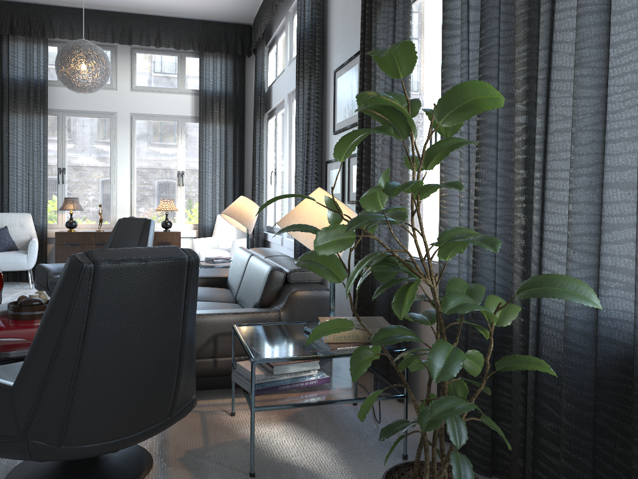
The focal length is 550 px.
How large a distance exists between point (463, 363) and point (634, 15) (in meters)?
0.99

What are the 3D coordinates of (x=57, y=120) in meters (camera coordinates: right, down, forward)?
(-3.21, -1.18, 6.76)

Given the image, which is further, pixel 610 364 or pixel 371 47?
pixel 371 47

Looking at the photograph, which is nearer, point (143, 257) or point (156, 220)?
point (143, 257)

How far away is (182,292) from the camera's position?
5.39 ft

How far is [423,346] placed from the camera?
2.64m

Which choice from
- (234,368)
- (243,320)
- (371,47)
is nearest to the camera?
(234,368)

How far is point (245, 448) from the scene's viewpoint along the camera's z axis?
2.14m

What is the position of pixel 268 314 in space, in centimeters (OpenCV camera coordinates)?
(-24, 46, 264)

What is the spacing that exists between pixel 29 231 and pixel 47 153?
941 mm

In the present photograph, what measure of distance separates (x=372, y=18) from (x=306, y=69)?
1467mm

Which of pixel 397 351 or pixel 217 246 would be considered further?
pixel 217 246

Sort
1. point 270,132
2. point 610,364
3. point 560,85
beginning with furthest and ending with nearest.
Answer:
point 270,132 > point 560,85 > point 610,364

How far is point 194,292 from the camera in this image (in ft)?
5.52

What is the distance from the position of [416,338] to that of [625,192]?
66 centimetres

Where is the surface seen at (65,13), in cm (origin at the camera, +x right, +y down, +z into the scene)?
(-303, -243, 659)

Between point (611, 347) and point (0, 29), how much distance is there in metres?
7.13

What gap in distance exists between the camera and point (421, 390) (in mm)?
2664

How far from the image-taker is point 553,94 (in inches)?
62.8

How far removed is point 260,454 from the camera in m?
2.08

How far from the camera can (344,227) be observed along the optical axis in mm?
1416

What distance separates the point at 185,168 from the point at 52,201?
5.42 feet

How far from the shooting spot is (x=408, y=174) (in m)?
2.61
